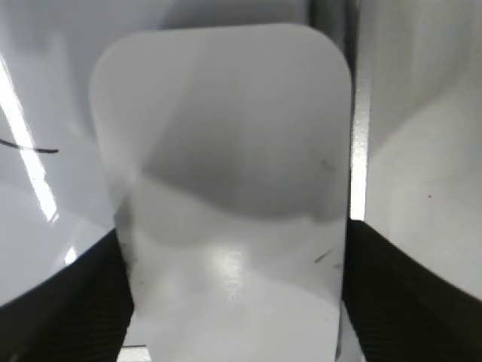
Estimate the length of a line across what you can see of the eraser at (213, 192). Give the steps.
Physical span ≈ 6.0 cm
Edge pixels: (114, 192), (346, 192)
Span in the image = 346 − 114 = 232 px
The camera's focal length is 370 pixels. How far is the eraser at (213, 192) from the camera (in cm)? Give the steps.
Depth = focal length × physical span / span in the image = 370 × 6.0 / 232 = 9.6 cm
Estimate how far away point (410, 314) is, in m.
0.076
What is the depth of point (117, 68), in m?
0.088
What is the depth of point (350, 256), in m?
0.104
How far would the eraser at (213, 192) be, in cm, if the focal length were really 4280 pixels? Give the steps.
Depth = focal length × physical span / span in the image = 4280 × 6.0 / 232 = 110.7 cm
